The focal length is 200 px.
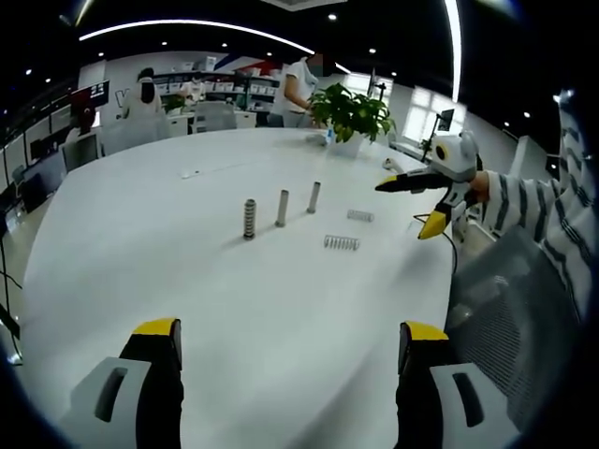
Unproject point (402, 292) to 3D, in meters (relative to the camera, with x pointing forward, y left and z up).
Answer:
(0.233, -0.149, -0.083)

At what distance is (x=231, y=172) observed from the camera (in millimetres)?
467

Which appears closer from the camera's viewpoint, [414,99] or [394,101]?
[414,99]

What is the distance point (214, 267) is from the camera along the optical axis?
0.733ft

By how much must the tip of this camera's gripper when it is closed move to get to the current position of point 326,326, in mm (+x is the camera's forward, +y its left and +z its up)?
(68, -29, -38)

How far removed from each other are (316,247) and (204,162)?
1.451 feet

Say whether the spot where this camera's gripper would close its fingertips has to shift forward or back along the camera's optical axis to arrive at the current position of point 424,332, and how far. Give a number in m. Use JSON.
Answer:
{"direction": "back", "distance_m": 0.036}

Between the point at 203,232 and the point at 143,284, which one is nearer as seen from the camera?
the point at 143,284

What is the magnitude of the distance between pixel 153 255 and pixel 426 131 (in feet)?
19.205

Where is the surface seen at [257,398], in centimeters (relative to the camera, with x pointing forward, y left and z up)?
(11.6, 2.9, -13.4)

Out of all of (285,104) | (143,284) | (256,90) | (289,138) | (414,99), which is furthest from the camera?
(256,90)

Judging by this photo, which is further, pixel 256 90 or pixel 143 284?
pixel 256 90

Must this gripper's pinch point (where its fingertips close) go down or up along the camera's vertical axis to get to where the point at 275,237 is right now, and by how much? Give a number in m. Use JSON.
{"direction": "up", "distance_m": 0.051}

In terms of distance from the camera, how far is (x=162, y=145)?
670 millimetres

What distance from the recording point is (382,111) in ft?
2.310

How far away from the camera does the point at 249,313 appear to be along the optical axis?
7.20 inches

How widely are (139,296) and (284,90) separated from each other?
5.393 ft

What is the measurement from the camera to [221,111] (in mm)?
2117

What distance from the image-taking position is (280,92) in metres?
1.347

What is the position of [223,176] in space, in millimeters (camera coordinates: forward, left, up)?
(444, 172, 135)

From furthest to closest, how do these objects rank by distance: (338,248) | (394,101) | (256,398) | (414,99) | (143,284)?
(394,101), (414,99), (338,248), (143,284), (256,398)

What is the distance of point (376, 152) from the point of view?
3.860ft

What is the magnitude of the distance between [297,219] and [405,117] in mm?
5733

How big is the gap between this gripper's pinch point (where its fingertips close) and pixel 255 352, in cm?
7.1

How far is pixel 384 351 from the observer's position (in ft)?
0.532

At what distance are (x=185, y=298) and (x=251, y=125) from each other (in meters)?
3.343

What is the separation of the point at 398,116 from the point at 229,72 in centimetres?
496.6
